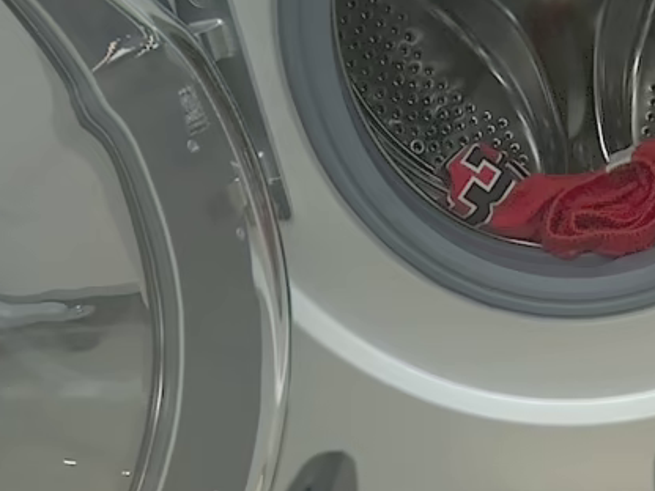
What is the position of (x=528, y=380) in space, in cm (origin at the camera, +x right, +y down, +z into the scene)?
(13.4, 8.9, 50.1)

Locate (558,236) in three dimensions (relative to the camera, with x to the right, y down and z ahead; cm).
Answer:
(15.8, -0.8, 52.0)

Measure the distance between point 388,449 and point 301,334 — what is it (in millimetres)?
105

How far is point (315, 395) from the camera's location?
52.2 cm

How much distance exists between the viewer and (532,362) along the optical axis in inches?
19.52

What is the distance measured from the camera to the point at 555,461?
0.504 metres

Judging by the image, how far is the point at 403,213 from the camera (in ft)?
1.564

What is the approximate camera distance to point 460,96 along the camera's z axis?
75.2 cm

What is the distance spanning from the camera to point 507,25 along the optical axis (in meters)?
0.722

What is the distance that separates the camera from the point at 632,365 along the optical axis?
48.1 centimetres

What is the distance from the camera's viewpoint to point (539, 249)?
1.728ft

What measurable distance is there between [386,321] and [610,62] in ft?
1.219

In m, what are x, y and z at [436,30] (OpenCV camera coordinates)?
(0.103, -0.195, 0.742)

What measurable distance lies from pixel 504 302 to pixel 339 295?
4.19 inches

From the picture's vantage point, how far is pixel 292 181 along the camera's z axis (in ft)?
1.585
